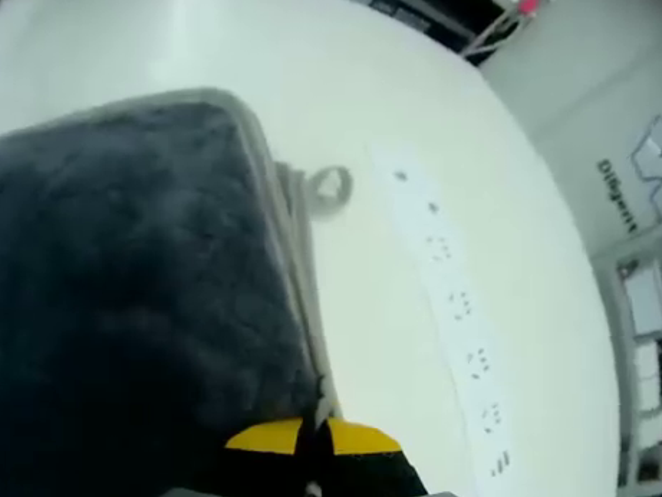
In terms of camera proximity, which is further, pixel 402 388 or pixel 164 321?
pixel 402 388

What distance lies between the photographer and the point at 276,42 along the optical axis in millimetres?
241

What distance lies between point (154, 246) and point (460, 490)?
0.219 m

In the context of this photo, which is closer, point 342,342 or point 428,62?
point 342,342

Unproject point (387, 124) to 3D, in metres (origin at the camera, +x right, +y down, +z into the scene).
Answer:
(0.050, -0.110, 0.250)

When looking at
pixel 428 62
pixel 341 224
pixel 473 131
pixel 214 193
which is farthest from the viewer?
pixel 428 62

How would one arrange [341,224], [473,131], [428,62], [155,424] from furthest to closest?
[428,62]
[473,131]
[341,224]
[155,424]

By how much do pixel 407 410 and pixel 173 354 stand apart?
0.388 ft

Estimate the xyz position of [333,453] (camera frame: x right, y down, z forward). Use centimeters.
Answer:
(0.2, 6.1, 7.7)

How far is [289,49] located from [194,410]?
292 mm

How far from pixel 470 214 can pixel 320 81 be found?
0.571 feet

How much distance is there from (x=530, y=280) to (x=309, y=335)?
266 mm

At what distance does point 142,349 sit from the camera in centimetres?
9.5

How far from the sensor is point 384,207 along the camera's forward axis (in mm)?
196

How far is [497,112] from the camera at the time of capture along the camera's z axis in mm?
531

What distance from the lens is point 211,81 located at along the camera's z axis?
0.586ft

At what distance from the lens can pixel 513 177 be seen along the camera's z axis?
1.235ft

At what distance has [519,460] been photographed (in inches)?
6.58

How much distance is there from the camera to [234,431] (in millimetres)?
95

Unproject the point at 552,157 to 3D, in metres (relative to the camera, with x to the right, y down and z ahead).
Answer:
(1.785, -0.779, 1.900)

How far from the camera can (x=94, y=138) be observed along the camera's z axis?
115 mm

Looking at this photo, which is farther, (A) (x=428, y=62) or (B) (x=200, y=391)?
(A) (x=428, y=62)

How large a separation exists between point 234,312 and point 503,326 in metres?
0.207
